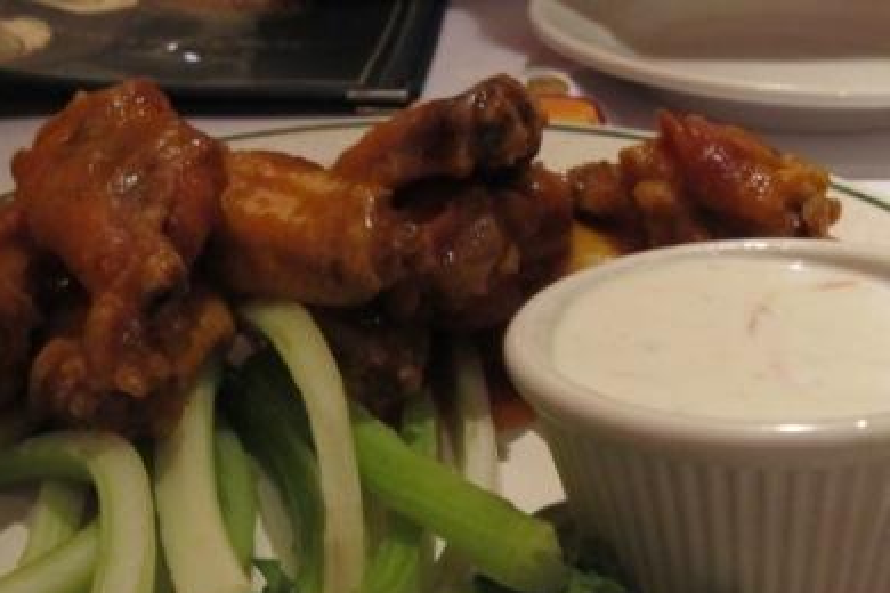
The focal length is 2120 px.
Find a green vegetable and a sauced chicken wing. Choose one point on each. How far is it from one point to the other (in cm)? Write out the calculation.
Green vegetable: pixel (325, 439), depth ≈ 46.6 cm
Sauced chicken wing: pixel (124, 254), depth ≈ 46.8 cm
Difference across the image ≈ 6.0 cm
Depth difference = 46.8 − 46.6 = 0.2 cm
Straight-line distance = √(difference across the image² + depth difference²) = √(6.0² + 0.2²) = 6.0 cm
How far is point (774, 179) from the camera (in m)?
0.531
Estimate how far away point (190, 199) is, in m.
0.484
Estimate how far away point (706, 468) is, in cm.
40.8
